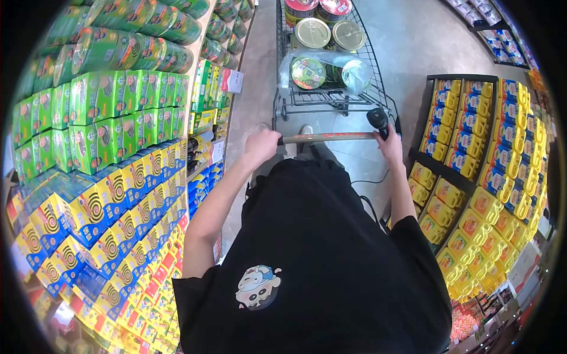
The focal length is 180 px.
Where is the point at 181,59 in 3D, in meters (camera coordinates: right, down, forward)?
(-0.406, -0.480, 0.537)

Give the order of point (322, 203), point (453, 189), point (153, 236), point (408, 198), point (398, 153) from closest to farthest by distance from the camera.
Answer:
point (322, 203) < point (408, 198) < point (398, 153) < point (153, 236) < point (453, 189)

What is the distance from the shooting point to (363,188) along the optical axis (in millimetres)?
1794

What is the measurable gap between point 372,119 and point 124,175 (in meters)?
0.802

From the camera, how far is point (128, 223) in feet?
1.403

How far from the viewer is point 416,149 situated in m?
1.375

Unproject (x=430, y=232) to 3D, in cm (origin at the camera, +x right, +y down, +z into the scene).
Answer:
(115.5, 41.7, 103.7)

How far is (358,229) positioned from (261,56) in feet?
4.791

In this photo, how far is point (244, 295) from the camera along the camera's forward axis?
0.674ft

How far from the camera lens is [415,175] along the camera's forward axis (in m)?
1.304

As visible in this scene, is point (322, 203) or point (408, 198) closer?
point (322, 203)

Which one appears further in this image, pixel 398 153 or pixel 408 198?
pixel 398 153

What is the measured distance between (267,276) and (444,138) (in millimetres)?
1621

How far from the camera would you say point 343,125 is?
4.838ft

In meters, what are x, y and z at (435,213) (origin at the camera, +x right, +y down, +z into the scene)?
(1.152, 0.264, 0.999)

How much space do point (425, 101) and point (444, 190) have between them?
885 millimetres

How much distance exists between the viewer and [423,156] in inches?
49.88

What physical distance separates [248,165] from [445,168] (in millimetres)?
1477

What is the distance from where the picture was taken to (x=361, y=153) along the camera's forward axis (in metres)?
1.531

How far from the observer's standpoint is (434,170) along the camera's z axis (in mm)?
1180

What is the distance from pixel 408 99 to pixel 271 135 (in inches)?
59.36

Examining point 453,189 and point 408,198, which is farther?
point 453,189

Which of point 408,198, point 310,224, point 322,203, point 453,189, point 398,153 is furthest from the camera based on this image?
point 453,189
